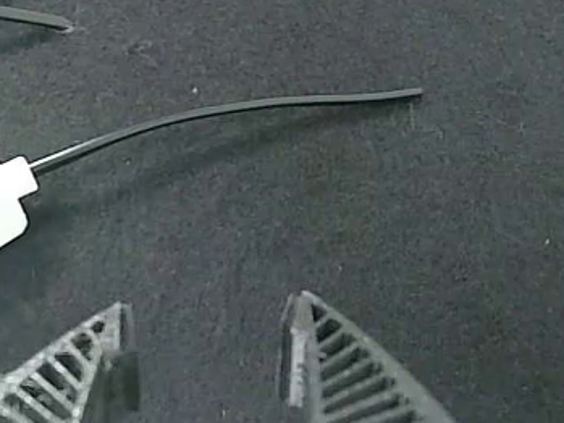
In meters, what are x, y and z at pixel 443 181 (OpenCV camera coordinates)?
(0.050, -0.009, 0.241)

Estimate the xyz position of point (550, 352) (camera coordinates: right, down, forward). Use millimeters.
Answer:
(76, 41, 221)

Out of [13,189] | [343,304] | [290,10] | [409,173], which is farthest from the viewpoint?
[290,10]

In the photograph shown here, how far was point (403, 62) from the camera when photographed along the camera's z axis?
25.9 cm

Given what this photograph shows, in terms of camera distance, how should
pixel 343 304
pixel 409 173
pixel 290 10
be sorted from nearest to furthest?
pixel 343 304 → pixel 409 173 → pixel 290 10

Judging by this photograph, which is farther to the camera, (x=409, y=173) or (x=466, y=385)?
(x=409, y=173)

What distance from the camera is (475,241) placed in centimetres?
23.3

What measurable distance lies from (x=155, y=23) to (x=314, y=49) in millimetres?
56

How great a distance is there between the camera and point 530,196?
0.793ft

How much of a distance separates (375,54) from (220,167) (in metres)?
0.069

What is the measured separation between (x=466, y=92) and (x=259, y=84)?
6.9cm

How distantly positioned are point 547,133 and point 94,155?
146 millimetres

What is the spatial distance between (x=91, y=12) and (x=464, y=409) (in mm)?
178

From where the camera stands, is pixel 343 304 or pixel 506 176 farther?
pixel 506 176

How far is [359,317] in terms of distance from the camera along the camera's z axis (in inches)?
8.61

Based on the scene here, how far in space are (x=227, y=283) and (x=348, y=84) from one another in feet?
0.270

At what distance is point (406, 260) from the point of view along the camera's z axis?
0.228 meters

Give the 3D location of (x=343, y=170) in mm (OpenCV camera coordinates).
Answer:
(19, -13, 239)

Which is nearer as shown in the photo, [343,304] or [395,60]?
[343,304]

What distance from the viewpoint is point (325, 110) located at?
248 millimetres

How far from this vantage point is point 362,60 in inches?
10.14

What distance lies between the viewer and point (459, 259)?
230mm

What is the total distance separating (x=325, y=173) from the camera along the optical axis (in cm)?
23.8
